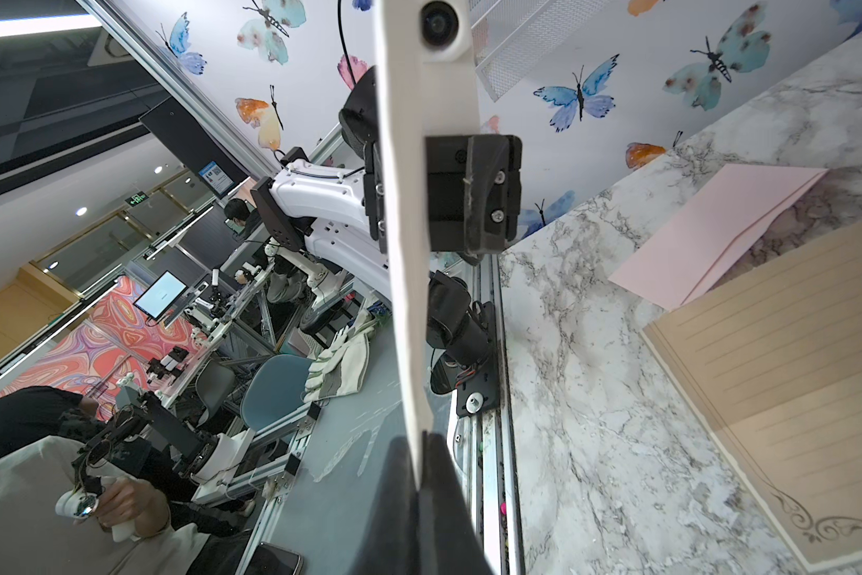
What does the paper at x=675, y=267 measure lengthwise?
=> 21.9 centimetres.
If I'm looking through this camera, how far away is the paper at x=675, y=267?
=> 43.8 centimetres.
